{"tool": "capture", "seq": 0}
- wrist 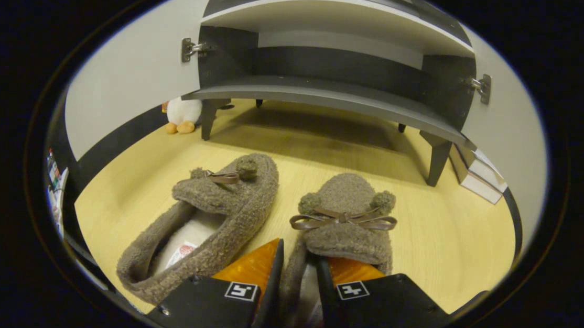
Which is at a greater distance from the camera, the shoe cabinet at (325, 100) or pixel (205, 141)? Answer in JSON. {"estimate": "pixel (205, 141)"}
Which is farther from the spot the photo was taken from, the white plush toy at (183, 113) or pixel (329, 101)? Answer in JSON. {"estimate": "white plush toy at (183, 113)"}
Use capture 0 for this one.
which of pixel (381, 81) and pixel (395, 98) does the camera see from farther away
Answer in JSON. {"estimate": "pixel (381, 81)"}
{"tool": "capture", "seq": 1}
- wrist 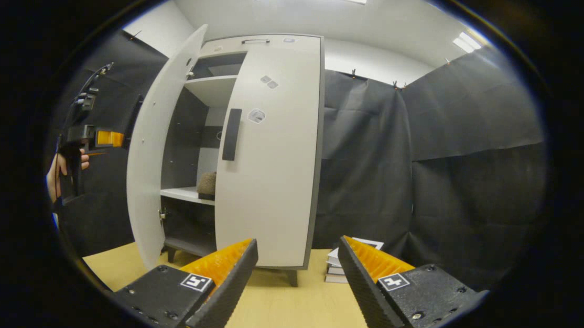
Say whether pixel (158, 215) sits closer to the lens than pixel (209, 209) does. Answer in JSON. {"estimate": true}
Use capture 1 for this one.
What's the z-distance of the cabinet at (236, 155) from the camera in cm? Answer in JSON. {"estimate_cm": 41.7}
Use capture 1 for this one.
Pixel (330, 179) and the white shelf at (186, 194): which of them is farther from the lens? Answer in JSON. {"estimate": "pixel (330, 179)"}
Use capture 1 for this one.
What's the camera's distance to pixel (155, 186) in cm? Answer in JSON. {"estimate_cm": 39.0}
